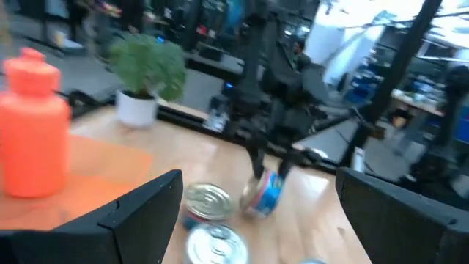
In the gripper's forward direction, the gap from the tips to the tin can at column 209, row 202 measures 9in.
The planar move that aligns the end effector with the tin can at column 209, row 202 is 2in left and 7in down.
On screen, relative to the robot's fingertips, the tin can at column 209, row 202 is lower.
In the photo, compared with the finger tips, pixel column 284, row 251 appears lower.
